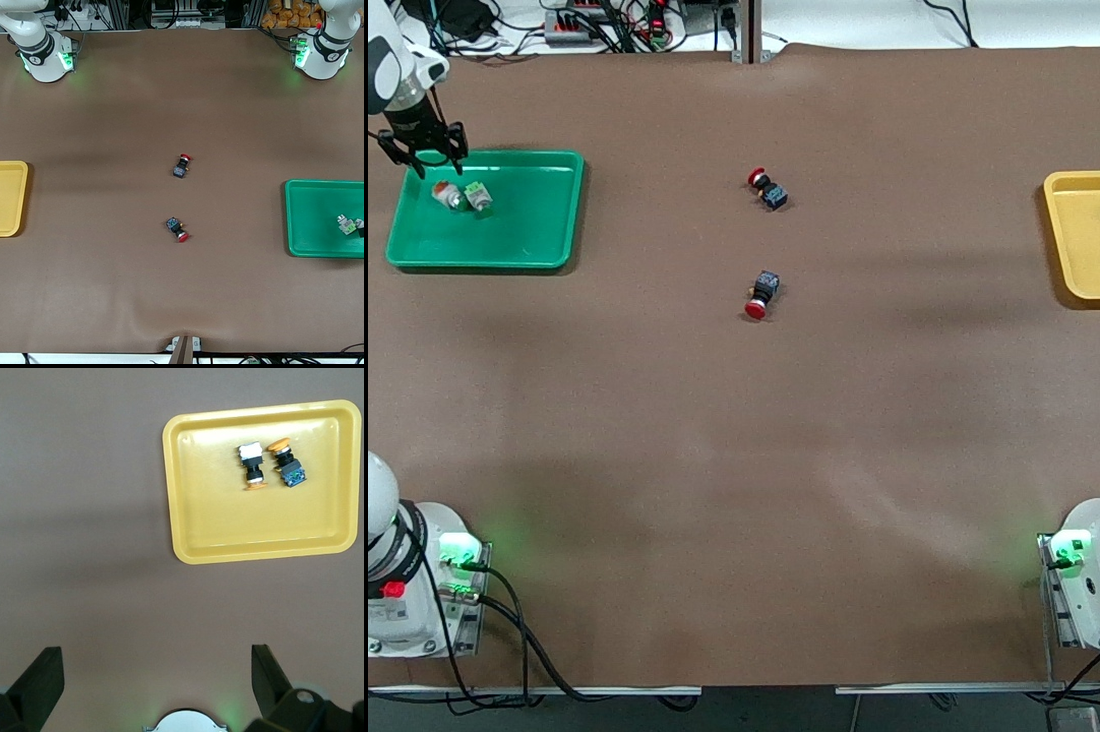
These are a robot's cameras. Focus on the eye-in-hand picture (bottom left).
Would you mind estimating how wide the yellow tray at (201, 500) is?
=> About 33.3 cm across.
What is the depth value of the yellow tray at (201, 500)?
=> Around 59.2 cm.
